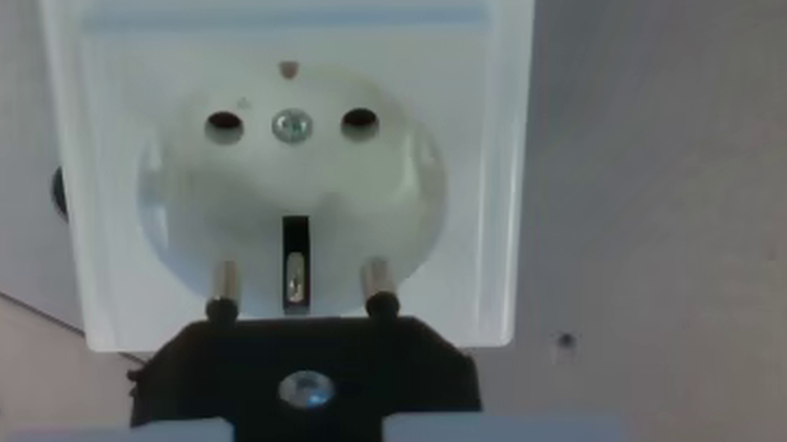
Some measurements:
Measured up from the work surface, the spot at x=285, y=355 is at 97 mm.
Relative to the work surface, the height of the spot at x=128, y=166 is 46 mm.
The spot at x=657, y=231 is 0 mm above the work surface.
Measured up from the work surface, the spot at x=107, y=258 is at 46 mm.
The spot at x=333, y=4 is 43 mm above the work surface.
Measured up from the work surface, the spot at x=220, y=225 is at 37 mm.
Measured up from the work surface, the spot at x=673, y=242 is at 0 mm.
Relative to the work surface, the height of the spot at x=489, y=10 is 43 mm.
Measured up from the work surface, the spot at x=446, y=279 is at 48 mm.
